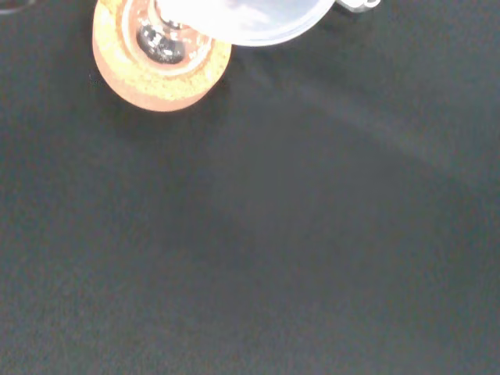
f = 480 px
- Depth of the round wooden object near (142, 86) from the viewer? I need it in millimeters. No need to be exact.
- 274 millimetres
